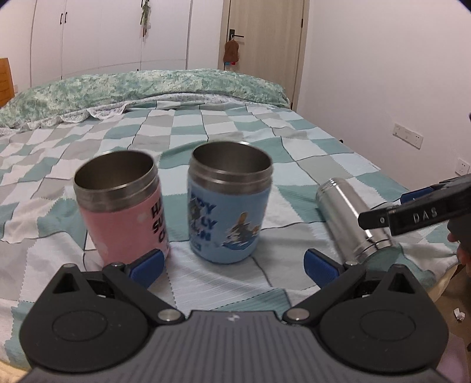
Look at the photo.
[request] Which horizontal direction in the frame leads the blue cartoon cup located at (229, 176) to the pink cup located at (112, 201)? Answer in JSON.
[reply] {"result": "left"}
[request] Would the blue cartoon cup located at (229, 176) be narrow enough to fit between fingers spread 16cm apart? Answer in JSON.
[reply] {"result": true}
